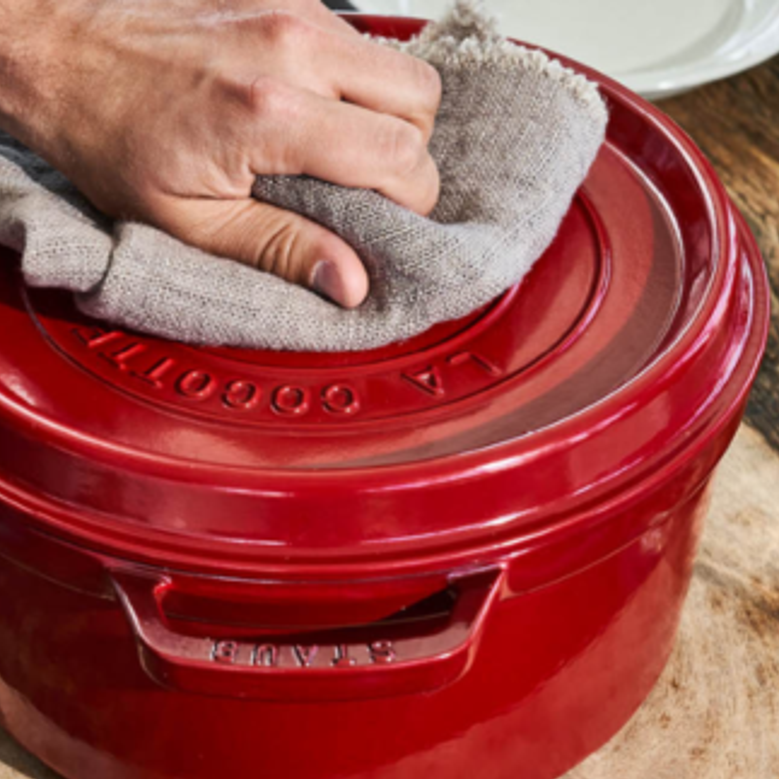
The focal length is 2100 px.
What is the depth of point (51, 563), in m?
0.601
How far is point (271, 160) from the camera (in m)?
0.623
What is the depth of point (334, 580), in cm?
57.6
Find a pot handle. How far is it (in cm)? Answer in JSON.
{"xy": [307, 659], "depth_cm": 58.5}
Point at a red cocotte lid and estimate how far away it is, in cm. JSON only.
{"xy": [355, 416], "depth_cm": 61.0}
